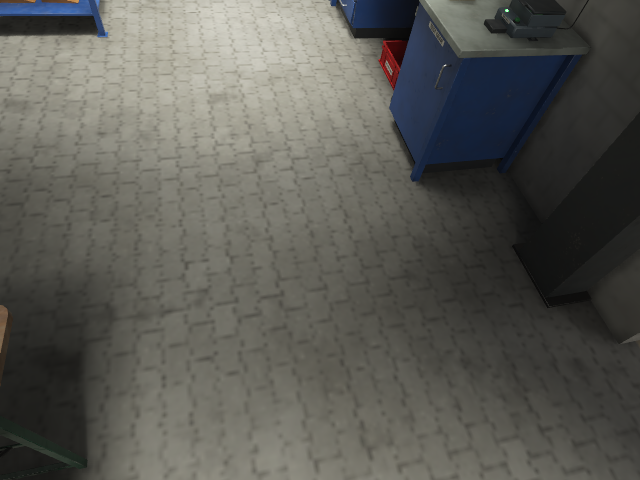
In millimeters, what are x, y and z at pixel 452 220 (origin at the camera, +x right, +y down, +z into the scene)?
(781, -115, 2532)

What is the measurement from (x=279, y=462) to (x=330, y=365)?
1.471 feet

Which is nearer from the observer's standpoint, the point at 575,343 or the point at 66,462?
the point at 66,462

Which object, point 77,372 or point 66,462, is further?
point 77,372

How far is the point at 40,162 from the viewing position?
244.1cm

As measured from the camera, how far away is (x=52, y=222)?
7.279 feet

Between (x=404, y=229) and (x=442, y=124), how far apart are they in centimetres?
60.7

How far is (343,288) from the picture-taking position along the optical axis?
2.183 meters

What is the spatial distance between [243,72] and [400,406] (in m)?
2.501

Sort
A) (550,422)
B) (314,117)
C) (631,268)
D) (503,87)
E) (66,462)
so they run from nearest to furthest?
(66,462) → (550,422) → (631,268) → (503,87) → (314,117)

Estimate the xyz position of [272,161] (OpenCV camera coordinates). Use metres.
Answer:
(-0.293, -0.484, 2.649)

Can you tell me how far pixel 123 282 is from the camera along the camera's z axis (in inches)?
81.38

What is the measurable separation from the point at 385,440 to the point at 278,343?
615 mm

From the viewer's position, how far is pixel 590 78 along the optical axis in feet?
7.053

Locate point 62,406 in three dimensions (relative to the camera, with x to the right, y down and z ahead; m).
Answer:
(-1.033, 0.668, 1.723)

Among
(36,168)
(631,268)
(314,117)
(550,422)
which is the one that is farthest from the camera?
(314,117)

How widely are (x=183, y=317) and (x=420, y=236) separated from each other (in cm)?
133.7

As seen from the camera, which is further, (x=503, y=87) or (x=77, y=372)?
(x=503, y=87)

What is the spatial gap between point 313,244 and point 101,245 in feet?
3.544

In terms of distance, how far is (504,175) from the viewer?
2810mm

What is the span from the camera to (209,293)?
2.084m

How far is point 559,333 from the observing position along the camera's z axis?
2170mm

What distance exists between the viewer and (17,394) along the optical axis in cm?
173.1
